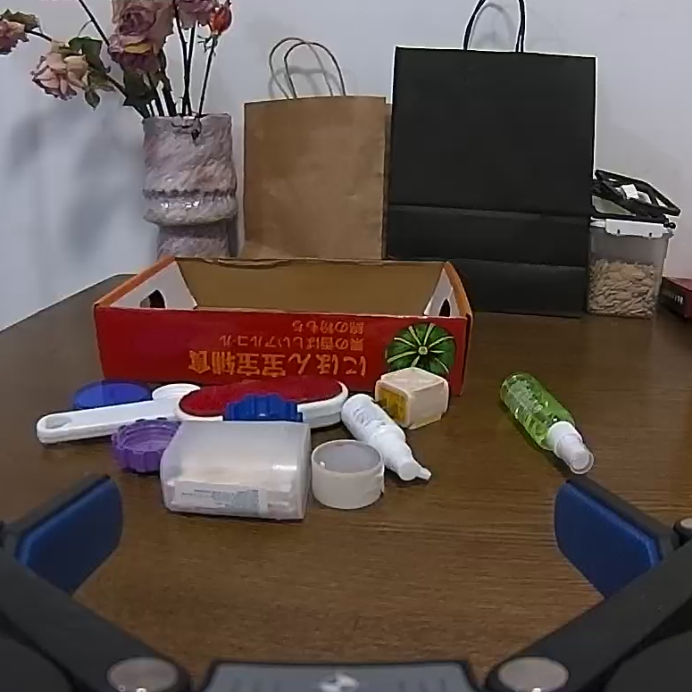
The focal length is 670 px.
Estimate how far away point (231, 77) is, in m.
0.922
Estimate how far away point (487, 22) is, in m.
0.834
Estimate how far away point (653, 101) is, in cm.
81.9
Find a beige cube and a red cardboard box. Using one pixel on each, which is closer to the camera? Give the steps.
Beige cube: at (412, 396), depth ≈ 49.4 cm
Red cardboard box: at (282, 354), depth ≈ 56.3 cm
Depths: 49.4 < 56.3
Closer to the camera: beige cube
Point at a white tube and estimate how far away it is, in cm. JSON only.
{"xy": [385, 435], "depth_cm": 43.9}
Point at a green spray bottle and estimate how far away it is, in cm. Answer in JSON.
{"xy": [546, 421], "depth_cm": 46.0}
